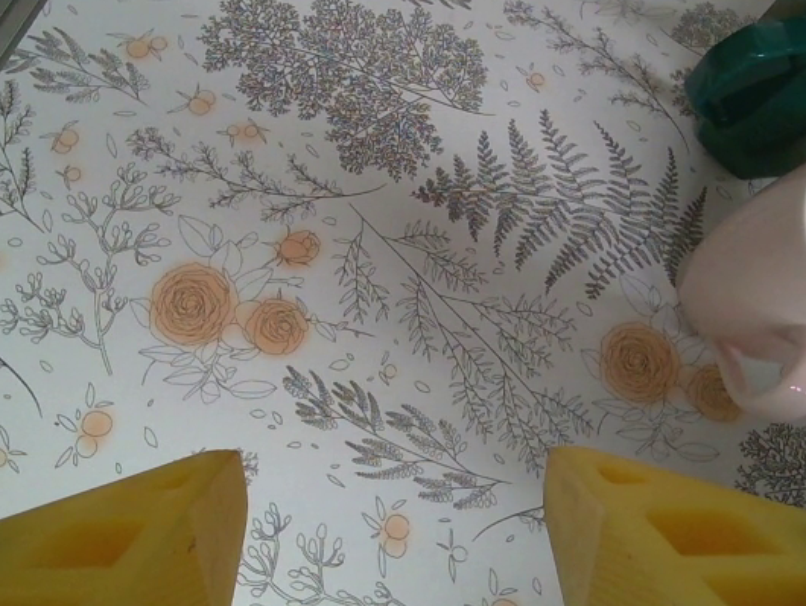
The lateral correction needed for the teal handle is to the right.
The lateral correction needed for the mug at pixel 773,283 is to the right.
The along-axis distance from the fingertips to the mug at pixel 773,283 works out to 119 millimeters.
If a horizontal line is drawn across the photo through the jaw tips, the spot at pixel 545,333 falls above it.
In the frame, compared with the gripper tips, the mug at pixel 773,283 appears higher.
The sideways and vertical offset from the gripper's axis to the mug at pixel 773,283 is 139 millimeters to the right and 30 millimeters down.
